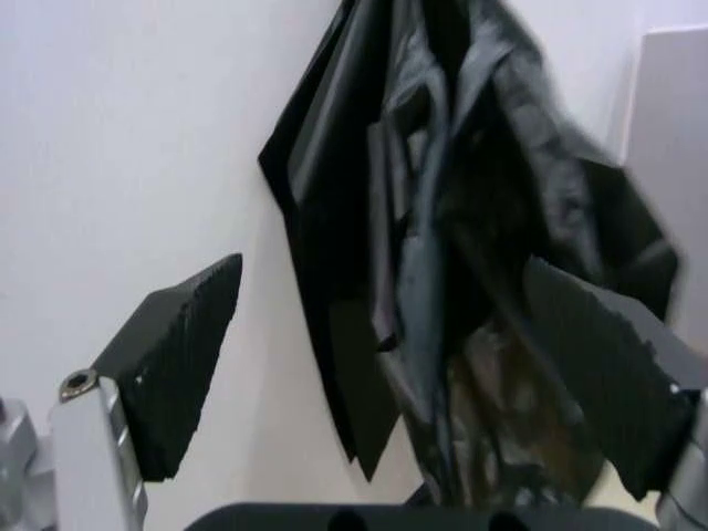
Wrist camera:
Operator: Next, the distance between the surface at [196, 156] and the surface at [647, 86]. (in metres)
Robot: 0.704
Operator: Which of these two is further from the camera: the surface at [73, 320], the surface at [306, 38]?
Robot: surface at [306, 38]
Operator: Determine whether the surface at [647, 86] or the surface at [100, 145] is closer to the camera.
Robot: surface at [100, 145]
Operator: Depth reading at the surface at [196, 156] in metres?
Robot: 0.260
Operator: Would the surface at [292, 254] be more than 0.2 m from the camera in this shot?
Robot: Yes.
